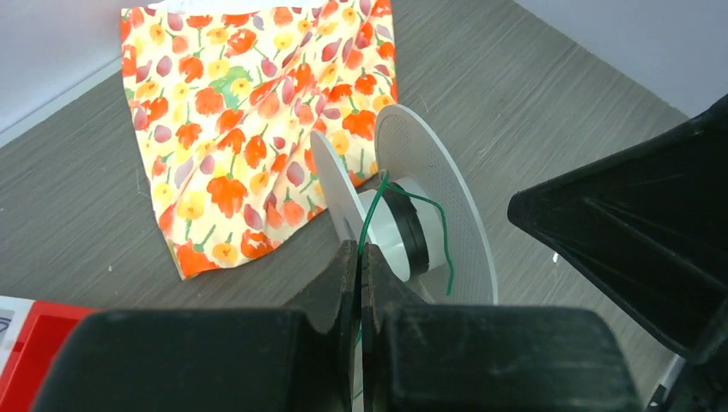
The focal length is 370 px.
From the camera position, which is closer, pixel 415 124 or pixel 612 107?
pixel 415 124

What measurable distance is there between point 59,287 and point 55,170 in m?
0.141

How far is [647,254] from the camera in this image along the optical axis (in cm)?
11.5

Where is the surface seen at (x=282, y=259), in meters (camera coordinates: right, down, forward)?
(-0.087, 0.055, 0.402)

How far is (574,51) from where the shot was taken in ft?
1.717

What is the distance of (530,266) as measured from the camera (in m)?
0.411

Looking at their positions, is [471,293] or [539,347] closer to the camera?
[539,347]

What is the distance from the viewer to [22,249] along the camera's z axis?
39.2cm

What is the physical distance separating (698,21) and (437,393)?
0.611m

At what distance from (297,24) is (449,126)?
9.51 inches

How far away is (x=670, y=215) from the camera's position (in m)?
0.108

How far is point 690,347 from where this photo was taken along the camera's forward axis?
0.103m

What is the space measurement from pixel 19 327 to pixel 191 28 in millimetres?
387

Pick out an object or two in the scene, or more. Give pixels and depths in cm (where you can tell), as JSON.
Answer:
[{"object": "cable", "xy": [368, 218]}, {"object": "spool", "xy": [433, 184], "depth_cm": 25.8}]

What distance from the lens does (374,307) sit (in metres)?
0.083

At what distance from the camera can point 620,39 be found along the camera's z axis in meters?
0.498

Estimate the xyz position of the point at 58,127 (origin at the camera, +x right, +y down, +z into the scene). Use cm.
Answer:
(-37.0, -9.8, 44.4)
